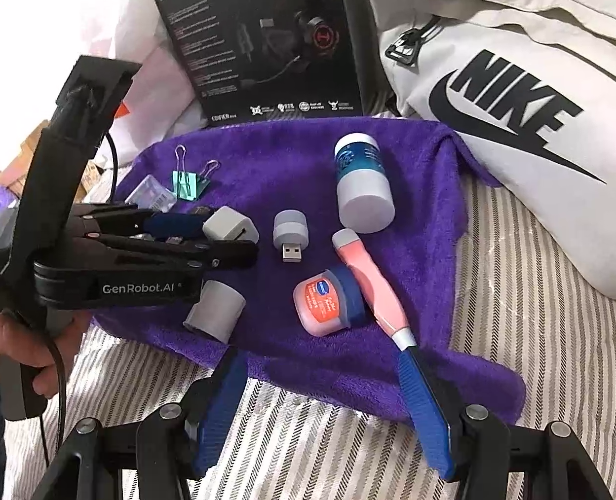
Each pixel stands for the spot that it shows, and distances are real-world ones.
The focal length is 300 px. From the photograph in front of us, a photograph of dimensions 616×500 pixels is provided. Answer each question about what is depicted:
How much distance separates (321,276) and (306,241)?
3.5 centimetres

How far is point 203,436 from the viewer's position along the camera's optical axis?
65mm

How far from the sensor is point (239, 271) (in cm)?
21.1

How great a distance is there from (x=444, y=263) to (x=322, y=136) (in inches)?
6.44

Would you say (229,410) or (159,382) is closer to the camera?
(229,410)

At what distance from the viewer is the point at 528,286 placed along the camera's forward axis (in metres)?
0.155

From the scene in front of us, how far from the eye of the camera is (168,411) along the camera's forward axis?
70mm

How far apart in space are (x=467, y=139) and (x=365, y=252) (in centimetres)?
11.7

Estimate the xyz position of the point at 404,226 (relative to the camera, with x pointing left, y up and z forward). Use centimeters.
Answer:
(-6.4, 1.6, 19.7)

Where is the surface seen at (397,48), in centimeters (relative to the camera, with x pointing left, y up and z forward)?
(-7.6, 18.2, 21.9)

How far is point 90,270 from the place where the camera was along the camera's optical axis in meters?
0.103

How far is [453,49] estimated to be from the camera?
0.554 ft

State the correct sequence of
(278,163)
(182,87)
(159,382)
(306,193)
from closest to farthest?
(159,382)
(306,193)
(278,163)
(182,87)

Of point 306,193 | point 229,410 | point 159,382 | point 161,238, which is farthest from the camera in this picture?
point 306,193

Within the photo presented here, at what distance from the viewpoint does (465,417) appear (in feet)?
0.211

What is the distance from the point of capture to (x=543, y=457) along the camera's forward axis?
47mm

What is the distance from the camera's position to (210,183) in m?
0.289

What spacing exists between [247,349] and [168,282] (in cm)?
6.8

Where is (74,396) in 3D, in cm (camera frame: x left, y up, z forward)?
(21.0, -12.3, 18.6)

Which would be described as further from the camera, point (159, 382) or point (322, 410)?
point (159, 382)

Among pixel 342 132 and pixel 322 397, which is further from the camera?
pixel 342 132

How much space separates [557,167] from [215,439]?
0.209 metres

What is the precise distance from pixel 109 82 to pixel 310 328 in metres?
0.157
